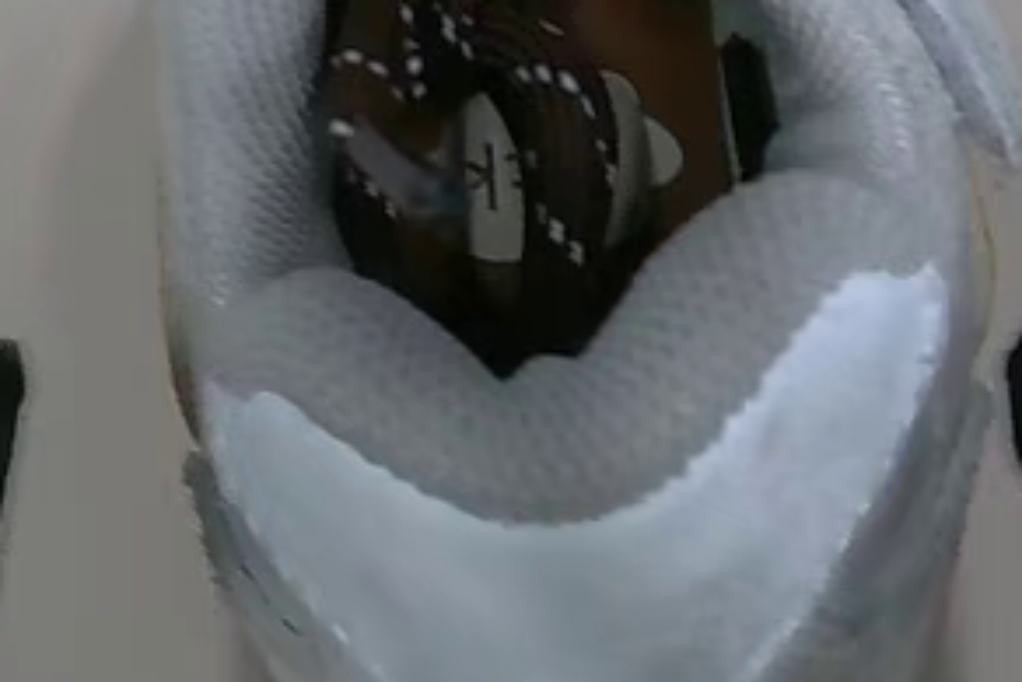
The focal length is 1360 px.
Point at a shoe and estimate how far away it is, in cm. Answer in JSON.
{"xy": [586, 536], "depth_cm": 6.6}
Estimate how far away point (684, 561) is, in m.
0.07
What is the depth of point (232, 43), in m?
0.09
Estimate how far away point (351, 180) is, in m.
0.09
